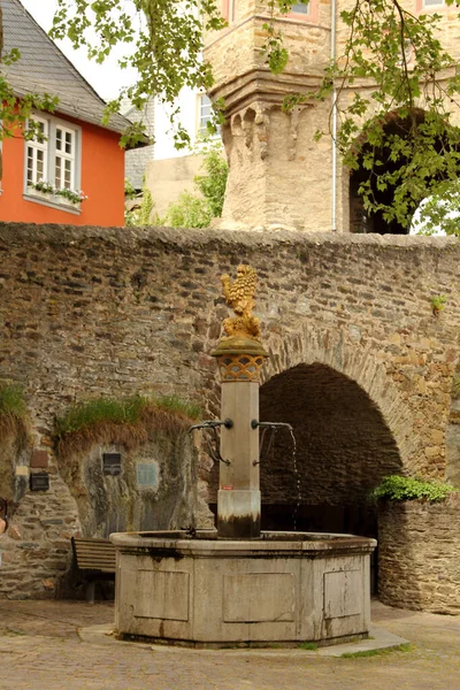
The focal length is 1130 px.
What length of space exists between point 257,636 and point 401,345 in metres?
8.84

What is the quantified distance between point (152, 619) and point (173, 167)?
2972 centimetres

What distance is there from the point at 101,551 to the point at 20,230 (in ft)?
12.1

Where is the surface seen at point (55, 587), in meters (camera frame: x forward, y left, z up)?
(11.97, 1.84, -2.56)

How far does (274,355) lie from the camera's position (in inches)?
581

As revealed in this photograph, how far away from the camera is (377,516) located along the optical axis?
17547mm

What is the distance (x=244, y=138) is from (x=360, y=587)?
1823 cm

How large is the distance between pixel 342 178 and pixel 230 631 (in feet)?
60.5

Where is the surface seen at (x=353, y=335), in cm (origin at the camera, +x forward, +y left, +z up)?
(1602, -175, 14)

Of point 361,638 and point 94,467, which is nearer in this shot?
point 361,638

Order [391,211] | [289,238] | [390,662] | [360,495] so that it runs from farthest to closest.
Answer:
[360,495] → [289,238] → [391,211] → [390,662]

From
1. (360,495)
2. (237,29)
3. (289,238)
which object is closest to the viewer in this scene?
(289,238)

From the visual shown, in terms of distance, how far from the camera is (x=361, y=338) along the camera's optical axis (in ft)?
53.0

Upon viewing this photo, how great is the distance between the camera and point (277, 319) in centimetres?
1488

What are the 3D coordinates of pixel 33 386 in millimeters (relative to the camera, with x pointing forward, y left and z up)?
(12406, 2147, -460)

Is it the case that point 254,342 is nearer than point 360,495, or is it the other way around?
point 254,342

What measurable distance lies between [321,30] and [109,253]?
14.6 metres

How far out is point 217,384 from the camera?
13922mm

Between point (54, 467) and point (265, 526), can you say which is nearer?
point (54, 467)

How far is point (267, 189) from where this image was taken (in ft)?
83.8

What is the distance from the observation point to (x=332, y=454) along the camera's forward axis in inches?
739

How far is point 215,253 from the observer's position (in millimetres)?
14234

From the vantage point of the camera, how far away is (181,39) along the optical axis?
39.2 feet
